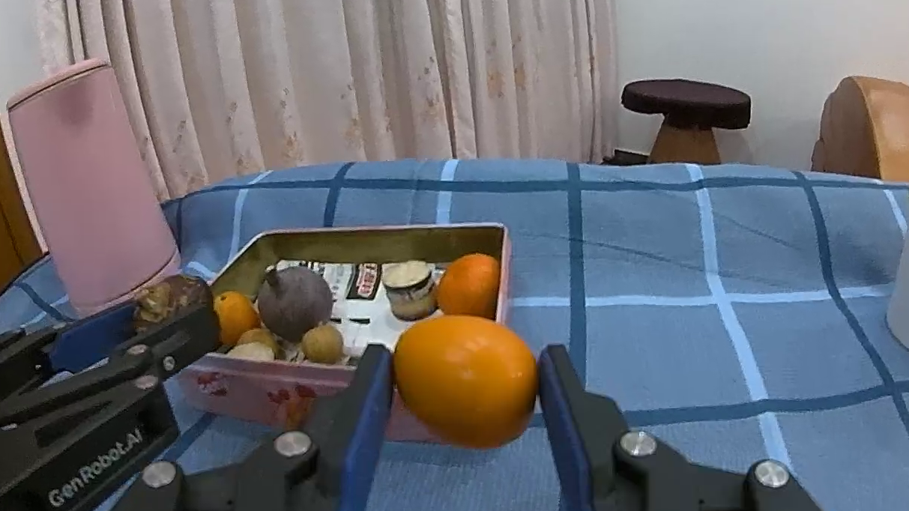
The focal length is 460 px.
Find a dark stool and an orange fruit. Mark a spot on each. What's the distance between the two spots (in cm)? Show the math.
Dark stool: pixel (694, 109), depth ≈ 171.3 cm
Orange fruit: pixel (465, 373), depth ≈ 10.7 cm
Gap across the image ≈ 114.6 cm
Depth gap = 171.3 - 10.7 = 160.6 cm
Straight-line distance = √(gap across the image² + depth gap²) = √(114.6² + 160.6²) = 197.3 cm
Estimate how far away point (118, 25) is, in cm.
69.5
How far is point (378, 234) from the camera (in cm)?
33.6
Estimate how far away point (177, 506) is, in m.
0.06
